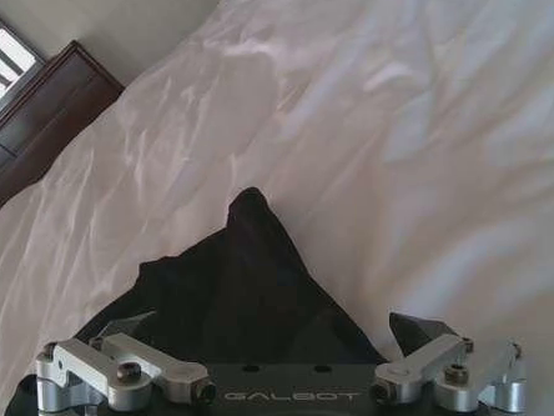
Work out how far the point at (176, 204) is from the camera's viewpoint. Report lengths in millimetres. About 539 millimetres from the camera.
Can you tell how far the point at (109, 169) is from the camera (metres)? It's about 0.89 metres away.
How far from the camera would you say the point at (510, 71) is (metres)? Around 0.33 metres.
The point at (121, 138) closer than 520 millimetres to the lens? No
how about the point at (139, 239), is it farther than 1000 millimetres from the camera No
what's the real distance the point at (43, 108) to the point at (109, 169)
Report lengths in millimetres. Looks like 2213 millimetres.
